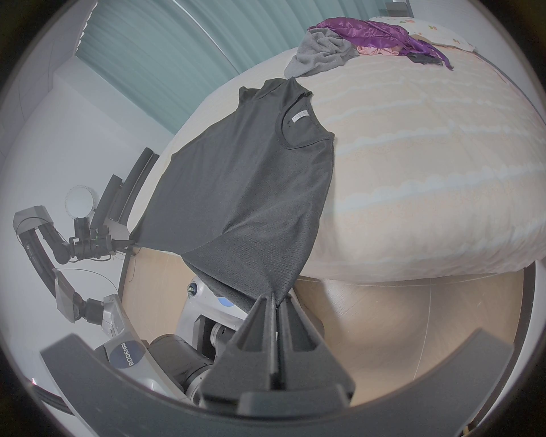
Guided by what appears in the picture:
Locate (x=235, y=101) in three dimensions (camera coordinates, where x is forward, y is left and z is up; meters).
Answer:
(0.462, 0.144, 0.446)

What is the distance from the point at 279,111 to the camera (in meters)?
0.253

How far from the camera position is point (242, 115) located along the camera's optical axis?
1.047 ft

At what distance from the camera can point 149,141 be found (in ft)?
5.339

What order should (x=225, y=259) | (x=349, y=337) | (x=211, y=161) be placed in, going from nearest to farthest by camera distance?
(x=225, y=259), (x=211, y=161), (x=349, y=337)

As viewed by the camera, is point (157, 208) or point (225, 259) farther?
point (157, 208)

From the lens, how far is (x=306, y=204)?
14.1 cm

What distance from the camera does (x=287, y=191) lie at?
0.557 feet

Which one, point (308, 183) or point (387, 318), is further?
point (387, 318)

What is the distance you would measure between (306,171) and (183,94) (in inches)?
93.01

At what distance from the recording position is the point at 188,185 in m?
0.305

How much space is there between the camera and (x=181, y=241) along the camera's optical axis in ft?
0.783

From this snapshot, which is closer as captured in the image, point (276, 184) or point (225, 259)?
point (225, 259)

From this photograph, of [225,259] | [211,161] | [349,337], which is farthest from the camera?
[349,337]

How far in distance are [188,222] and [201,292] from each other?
25.8cm

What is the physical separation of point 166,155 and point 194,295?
0.774 metres

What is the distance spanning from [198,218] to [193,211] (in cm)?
2.7

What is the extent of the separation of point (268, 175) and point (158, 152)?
2.555 metres

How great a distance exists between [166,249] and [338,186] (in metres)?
0.330

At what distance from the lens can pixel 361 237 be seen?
0.128 meters

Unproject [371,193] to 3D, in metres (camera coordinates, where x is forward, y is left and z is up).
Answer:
(0.128, -0.097, 0.025)

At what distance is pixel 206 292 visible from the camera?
1.236 feet

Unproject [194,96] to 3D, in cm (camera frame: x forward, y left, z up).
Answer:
(143.9, 103.9, 160.5)
